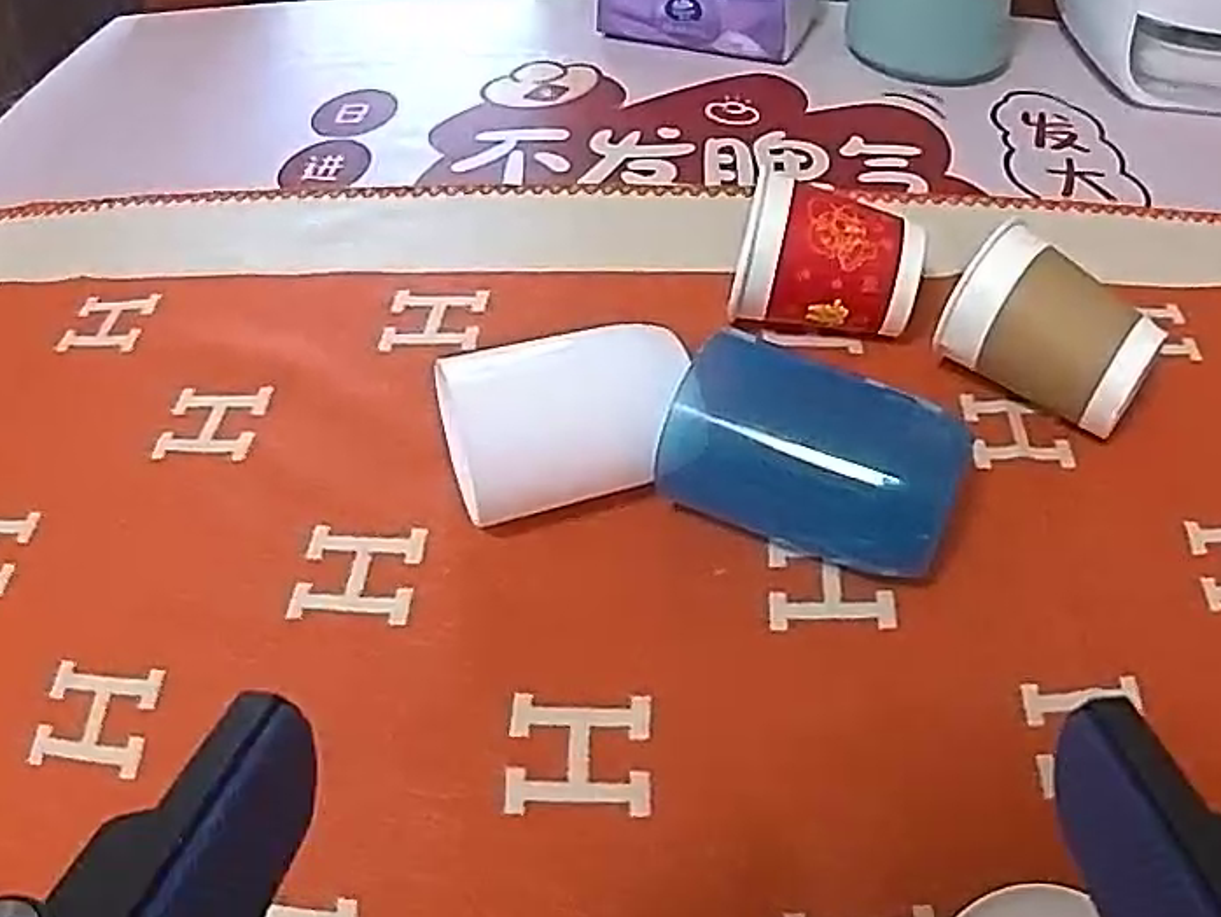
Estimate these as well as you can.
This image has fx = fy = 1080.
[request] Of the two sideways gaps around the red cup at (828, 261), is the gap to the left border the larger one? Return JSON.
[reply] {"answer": "yes"}
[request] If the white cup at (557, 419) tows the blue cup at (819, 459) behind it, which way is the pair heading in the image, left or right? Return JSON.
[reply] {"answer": "left"}
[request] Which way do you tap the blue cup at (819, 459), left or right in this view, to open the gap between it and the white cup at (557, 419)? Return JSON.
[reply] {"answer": "right"}
